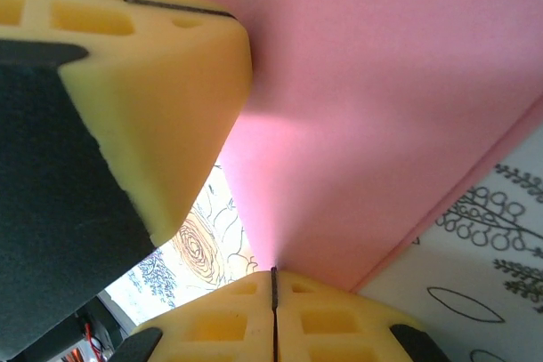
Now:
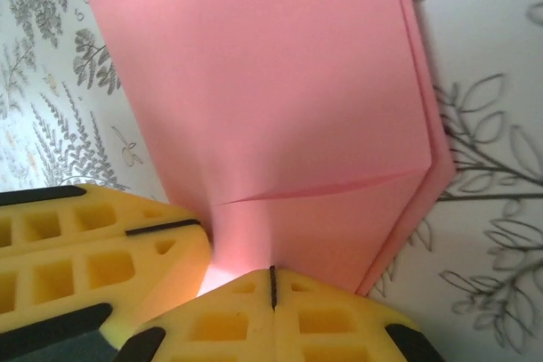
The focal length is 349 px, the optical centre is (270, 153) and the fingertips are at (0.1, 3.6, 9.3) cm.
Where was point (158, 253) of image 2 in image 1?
[176, 26]
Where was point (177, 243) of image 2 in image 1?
[205, 26]
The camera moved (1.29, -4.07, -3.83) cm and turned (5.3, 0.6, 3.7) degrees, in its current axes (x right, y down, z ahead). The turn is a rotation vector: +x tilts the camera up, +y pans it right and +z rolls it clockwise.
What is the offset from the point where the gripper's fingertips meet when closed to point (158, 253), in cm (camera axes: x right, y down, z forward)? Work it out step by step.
Same point in image 1: (176, 26)
Lens distortion: small
Without the rotation = (176, 26) rotated by (-5.3, -0.6, -3.7) degrees = (168, 67)
Parallax in y = 67 - 253 = -186 px
Pixels from centre = 67 - 153 = -86 px
Depth = (focal length * move down - pixels from centre * move ahead) / parallax = (349 * (-4.07) - (-86) * (-3.83)) / (-186) = (-1420.43 - 329.38) / (-186) = -1749.81 / (-186) = 9.4 cm
Right of the camera = (x - centre x) * depth / focal length = (158 - 270) * 9.4 / 349 = -3.0 cm
Down from the camera = (y - centre y) * depth / focal length = (253 - 153) * 9.4 / 349 = 2.7 cm
Offset = (right, down, depth) - fingertips = (-3.0, 2.7, 9.4) - (0.1, 3.6, 9.3) = (-3.1, -0.9, 0.1) cm
Would the fingertips close on that exact spot? maybe
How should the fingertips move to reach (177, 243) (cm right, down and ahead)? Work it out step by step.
Same point in image 1: (205, 26)
Lens distortion: small
Without the rotation = (205, 26) rotated by (-5.3, -0.6, -3.7) degrees = (196, 66)
Parallax in y = 66 - 243 = -177 px
Pixels from centre = 66 - 153 = -87 px
Depth = (focal length * move down - pixels from centre * move ahead) / parallax = (349 * (-4.07) - (-87) * (-3.83)) / (-177) = (-1420.43 - 333.21) / (-177) = -1753.64 / (-177) = 9.9 cm
Right of the camera = (x - centre x) * depth / focal length = (177 - 270) * 9.9 / 349 = -2.6 cm
Down from the camera = (y - centre y) * depth / focal length = (243 - 153) * 9.9 / 349 = 2.6 cm
Offset = (right, down, depth) - fingertips = (-2.6, 2.6, 9.9) - (0.1, 3.6, 9.3) = (-2.7, -1.0, 0.6) cm
Would the fingertips close on that exact spot? maybe
